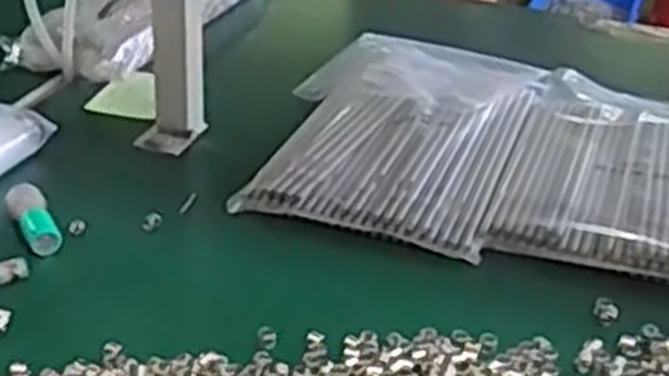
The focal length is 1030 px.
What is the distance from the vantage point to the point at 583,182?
0.795 m

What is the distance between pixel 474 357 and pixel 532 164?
254 millimetres

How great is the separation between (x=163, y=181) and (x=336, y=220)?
155 mm

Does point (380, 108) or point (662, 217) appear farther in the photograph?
point (380, 108)

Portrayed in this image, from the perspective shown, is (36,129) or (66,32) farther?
(66,32)

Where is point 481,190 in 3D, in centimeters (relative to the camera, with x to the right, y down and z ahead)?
(11.2, 0.2, 77.9)

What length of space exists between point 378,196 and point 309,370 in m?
0.204

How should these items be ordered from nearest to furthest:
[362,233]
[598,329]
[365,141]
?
[598,329] → [362,233] → [365,141]

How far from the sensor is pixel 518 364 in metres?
0.602

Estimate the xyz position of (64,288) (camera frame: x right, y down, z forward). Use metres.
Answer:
(-0.176, 0.066, 0.673)

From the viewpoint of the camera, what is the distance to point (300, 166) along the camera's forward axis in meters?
0.789

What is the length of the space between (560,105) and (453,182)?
0.189 meters

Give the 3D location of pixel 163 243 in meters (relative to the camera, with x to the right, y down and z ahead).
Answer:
(-0.121, 0.040, 0.728)

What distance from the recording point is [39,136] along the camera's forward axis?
824mm

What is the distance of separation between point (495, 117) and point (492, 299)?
257mm

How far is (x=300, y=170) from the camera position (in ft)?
2.568

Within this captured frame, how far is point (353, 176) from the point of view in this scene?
0.778 m

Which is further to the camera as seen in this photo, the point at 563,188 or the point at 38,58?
the point at 38,58

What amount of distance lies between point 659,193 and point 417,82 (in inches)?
9.62

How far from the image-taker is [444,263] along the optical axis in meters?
0.712

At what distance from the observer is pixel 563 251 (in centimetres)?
71.9

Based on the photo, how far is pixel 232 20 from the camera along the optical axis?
1195 mm

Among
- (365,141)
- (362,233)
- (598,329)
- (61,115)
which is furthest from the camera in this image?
(61,115)
